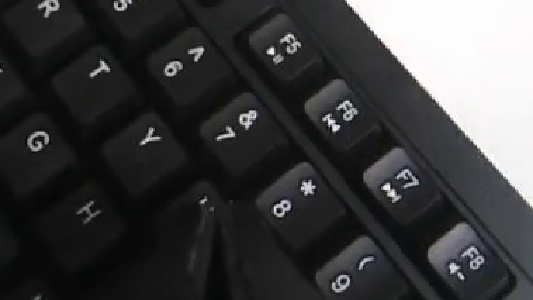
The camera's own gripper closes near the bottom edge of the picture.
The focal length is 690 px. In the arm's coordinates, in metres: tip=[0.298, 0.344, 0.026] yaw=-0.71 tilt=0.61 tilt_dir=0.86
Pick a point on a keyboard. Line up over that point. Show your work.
Keyboard: pixel (42, 35)
Going straight down, the gripper lands at: (211, 288)
Gap right in the image ≈ -0.037 m
Gap up in the image ≈ 0.052 m
Image right, in the arm's axes = (cos(yaw), sin(yaw)) = (cos(-0.71), sin(-0.71)) = (0.758, -0.652)
Image up, in the arm's axes = (-sin(yaw), cos(yaw)) = (0.652, 0.758)
Move = gap right × image right + gap up × image up = -0.037 × (0.758, -0.652) + 0.052 × (0.652, 0.758) = (0.006, 0.064) m
Goal = tip + move = (0.298, 0.344) + (0.006, 0.064) = (0.304, 0.408) m
Length of the move = √(0.006² + 0.064²) = 0.064 m
Lined up to begin with (within 0.02 m)? 0.064 ≥ 0.02, so no
